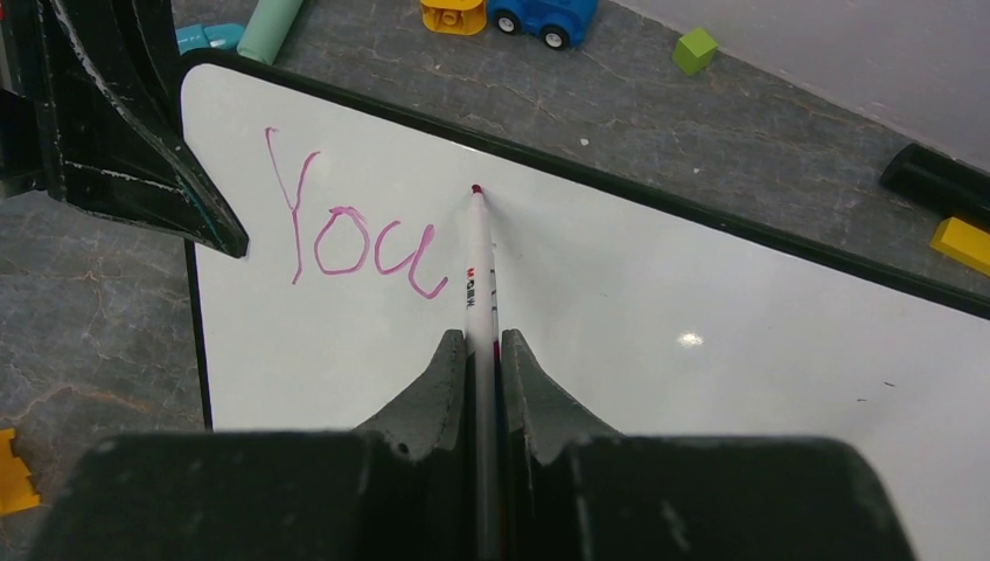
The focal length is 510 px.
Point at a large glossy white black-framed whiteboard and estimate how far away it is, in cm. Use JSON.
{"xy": [706, 336], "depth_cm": 18.6}
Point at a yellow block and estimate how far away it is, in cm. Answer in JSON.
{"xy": [960, 240], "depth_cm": 38.9}
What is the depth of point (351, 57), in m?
0.48
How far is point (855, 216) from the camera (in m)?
0.41
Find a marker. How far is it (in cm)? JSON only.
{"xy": [479, 324], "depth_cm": 13.9}
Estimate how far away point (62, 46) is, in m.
0.20
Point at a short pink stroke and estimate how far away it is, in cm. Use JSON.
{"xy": [341, 210], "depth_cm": 21.6}
